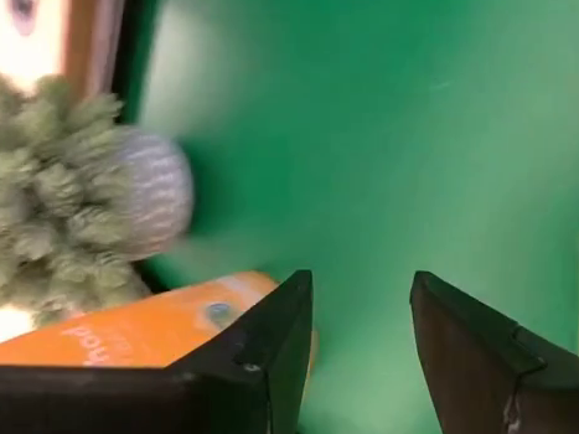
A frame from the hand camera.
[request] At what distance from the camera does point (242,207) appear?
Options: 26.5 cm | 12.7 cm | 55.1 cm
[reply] 26.5 cm
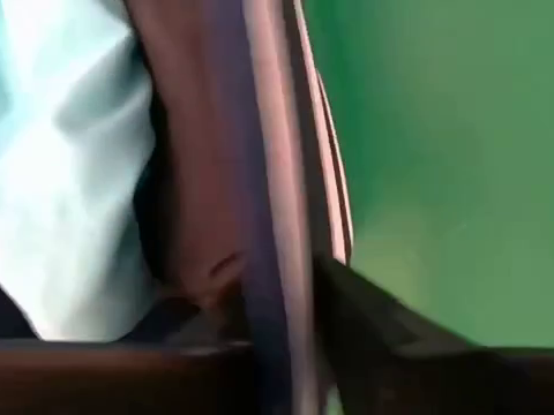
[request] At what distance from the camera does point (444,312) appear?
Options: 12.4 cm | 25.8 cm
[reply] 25.8 cm
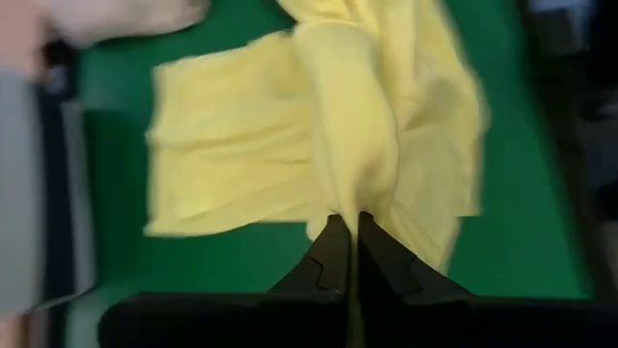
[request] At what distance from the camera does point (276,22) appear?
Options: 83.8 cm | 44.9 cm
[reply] 44.9 cm
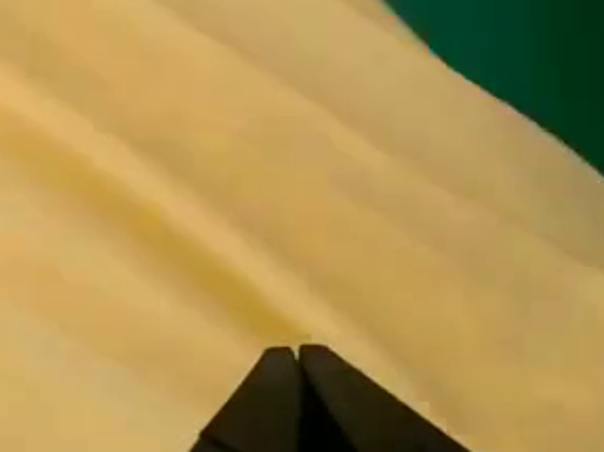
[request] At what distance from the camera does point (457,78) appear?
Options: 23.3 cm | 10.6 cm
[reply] 23.3 cm
